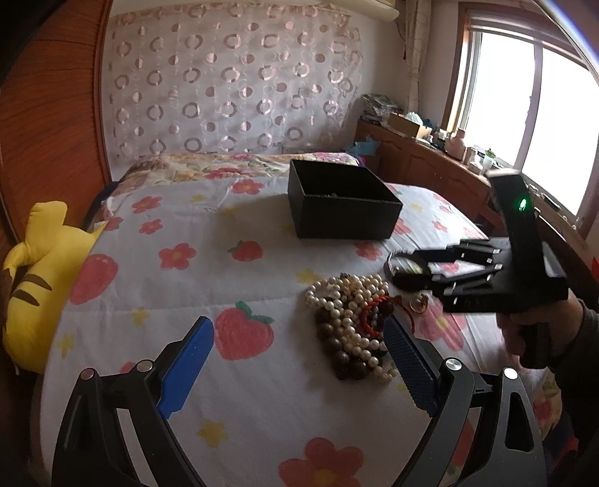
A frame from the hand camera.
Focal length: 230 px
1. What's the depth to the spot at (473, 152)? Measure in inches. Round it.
47 inches
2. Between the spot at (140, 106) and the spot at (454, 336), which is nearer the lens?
the spot at (454, 336)
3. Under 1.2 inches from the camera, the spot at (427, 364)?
nope
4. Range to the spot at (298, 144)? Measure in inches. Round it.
80 inches
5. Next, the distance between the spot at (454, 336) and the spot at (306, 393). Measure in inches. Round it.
6 inches
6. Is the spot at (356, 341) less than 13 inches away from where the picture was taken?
yep
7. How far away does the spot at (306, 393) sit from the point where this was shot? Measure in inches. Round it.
5 inches
